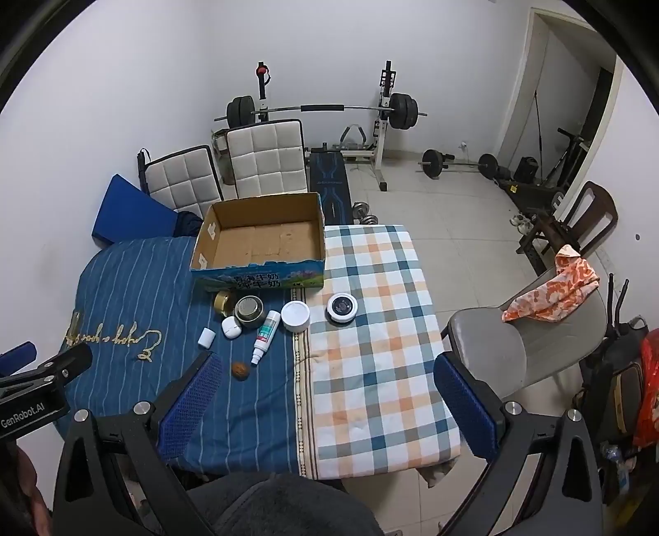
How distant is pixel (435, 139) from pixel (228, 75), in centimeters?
about 206.9 centimeters
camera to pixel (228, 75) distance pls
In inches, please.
about 57.3 inches
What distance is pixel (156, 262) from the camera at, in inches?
about 27.5 inches
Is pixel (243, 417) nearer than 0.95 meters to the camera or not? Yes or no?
yes
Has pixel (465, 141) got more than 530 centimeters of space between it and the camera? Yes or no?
no
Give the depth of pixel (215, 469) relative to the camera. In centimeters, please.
about 39.6 centimeters
